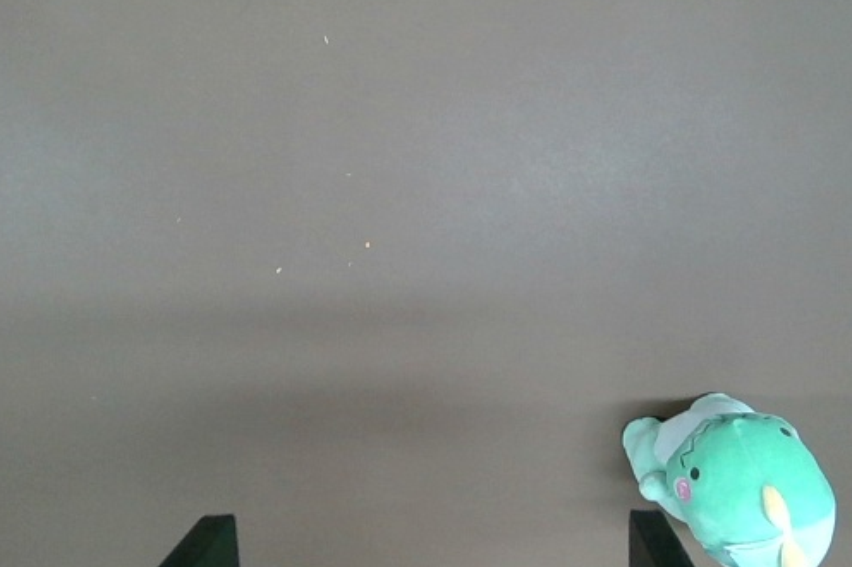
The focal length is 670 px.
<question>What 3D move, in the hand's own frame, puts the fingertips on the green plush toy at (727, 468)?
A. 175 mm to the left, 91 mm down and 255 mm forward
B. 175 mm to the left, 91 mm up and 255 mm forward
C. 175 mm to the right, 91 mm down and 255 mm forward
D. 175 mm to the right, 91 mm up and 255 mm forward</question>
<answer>C. 175 mm to the right, 91 mm down and 255 mm forward</answer>
